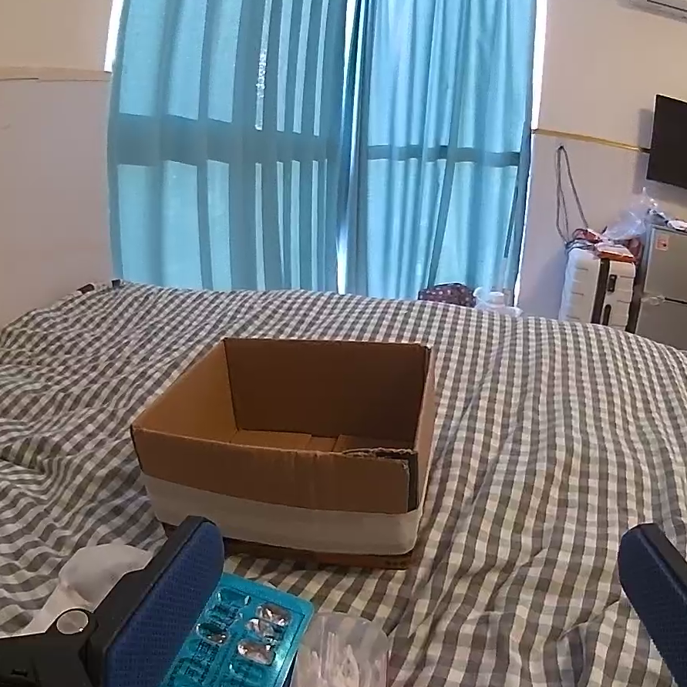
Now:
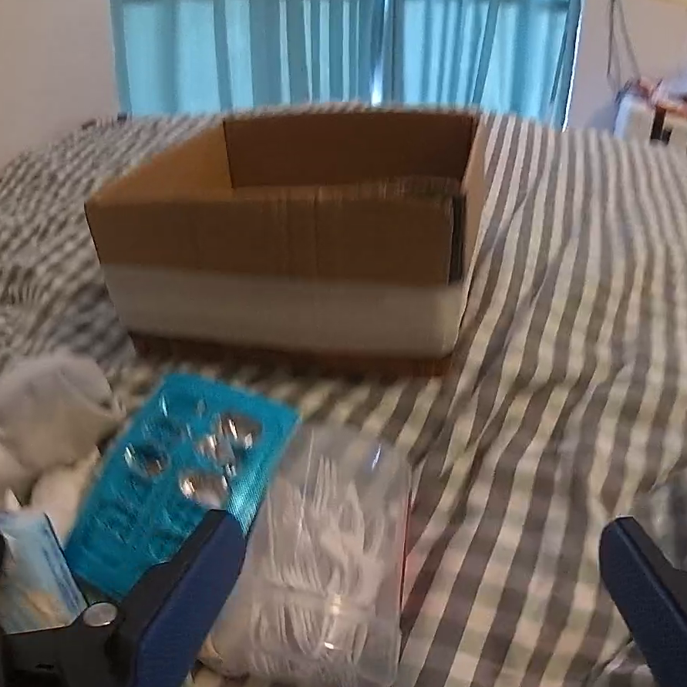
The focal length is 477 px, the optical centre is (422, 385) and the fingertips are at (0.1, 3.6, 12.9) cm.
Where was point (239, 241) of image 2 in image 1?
[259, 479]
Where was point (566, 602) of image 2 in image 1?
out of view
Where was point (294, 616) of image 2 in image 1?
out of view
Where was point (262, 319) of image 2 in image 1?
[274, 529]
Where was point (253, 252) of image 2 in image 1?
[269, 487]
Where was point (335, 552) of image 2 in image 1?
out of view
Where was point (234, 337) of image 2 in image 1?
[251, 539]
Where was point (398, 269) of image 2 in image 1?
[373, 503]
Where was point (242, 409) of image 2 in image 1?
[275, 602]
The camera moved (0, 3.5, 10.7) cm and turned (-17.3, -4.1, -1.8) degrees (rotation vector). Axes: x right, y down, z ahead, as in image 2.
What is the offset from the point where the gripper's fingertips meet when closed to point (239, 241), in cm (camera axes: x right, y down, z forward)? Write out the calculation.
In image 1: (259, 479)
Lens distortion: too large to triangulate
Depth ≈ 21.0 cm
Right of the camera ≈ -8.8 cm
Down from the camera ≈ -6.9 cm
Offset = (right, down, depth) - fingertips = (-8.8, -6.9, 21.0) - (0.1, 3.6, 12.9) = (-8.9, -10.5, 8.1) cm
Would the fingertips close on that exact spot? no
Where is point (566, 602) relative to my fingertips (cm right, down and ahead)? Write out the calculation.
In image 1: out of view, so can't triangulate
Depth ≈ 16.3 cm
Right of the camera ≈ 5.5 cm
Down from the camera ≈ 8.3 cm
Offset = (right, down, depth) - fingertips = (5.5, 8.3, 16.3) - (0.1, 3.6, 12.9) = (5.4, 4.7, 3.4) cm
Would the fingertips close on that exact spot? no
